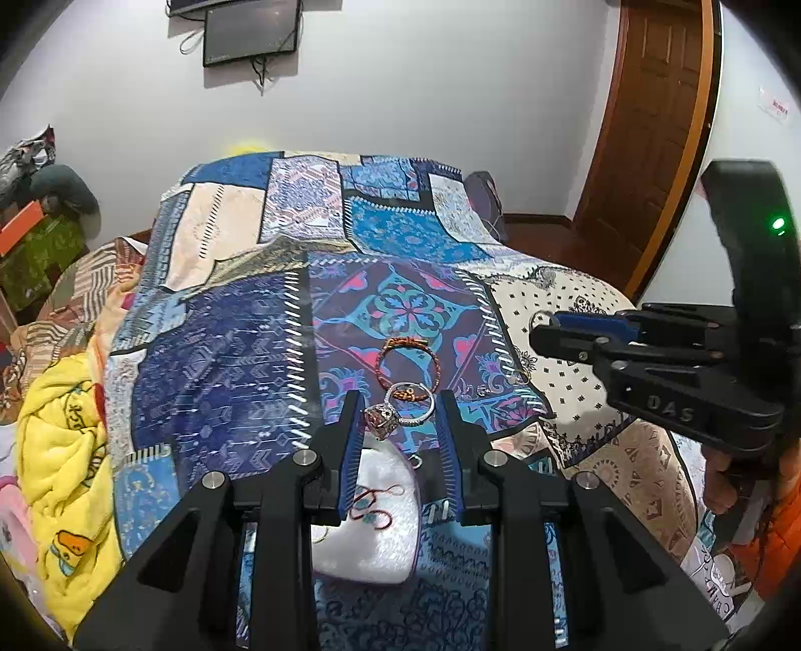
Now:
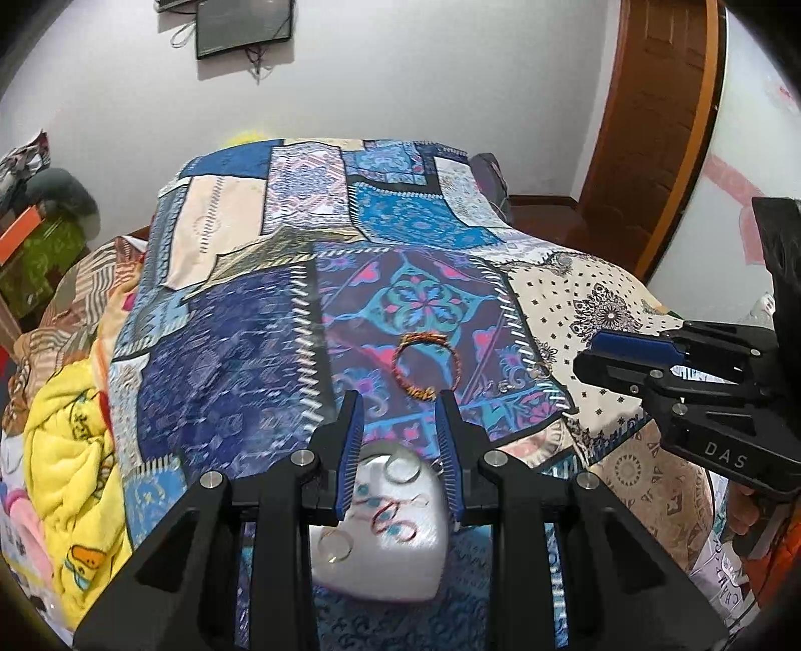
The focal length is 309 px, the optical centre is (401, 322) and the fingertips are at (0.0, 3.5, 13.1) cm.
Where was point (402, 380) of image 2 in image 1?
[383, 380]
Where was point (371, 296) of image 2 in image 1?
[358, 302]
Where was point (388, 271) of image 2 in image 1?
[375, 280]
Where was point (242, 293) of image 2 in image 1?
[238, 295]
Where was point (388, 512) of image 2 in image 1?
[364, 500]
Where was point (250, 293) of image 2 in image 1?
[245, 295]
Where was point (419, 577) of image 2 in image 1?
[391, 565]
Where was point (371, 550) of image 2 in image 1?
[347, 536]
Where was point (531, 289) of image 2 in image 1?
[513, 301]
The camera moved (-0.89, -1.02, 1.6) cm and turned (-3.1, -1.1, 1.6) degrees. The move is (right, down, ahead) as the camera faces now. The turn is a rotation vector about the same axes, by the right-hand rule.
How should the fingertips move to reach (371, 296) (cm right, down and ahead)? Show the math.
Match in image 1: (358, 302)
Lens distortion: too large to triangulate
Depth by eye ≈ 28.2 cm
Right of the camera = (x − centre x) × depth ÷ focal length = (371 − 401) × 28.2 ÷ 309 = -2.7 cm
Down from the camera = (y − centre y) × depth ÷ focal length = (296 − 322) × 28.2 ÷ 309 = -2.4 cm
From the fingertips = (right, down, depth) − fingertips = (-2.7, -2.4, 28.2) − (0.0, 3.5, 13.1) = (-2.7, -5.9, 15.1) cm
If I closed now, would that point be between the fingertips? no
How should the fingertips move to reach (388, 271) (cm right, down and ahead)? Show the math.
Match in image 1: (375, 280)
Lens distortion: small
Without the rotation = (375, 280) rotated by (3.1, 1.1, -1.6) degrees = (379, 264)
Parallax in x = 379 − 388 = -9 px, too small to triangulate
Depth by eye ≈ 30.4 cm
Right of the camera = (x − centre x) × depth ÷ focal length = (388 − 401) × 30.4 ÷ 309 = -1.3 cm
Down from the camera = (y − centre y) × depth ÷ focal length = (271 − 322) × 30.4 ÷ 309 = -5.0 cm
From the fingertips = (right, down, depth) − fingertips = (-1.3, -5.0, 30.4) − (0.0, 3.5, 13.1) = (-1.3, -8.5, 17.3) cm
If I closed now, would that point be between the fingertips? no
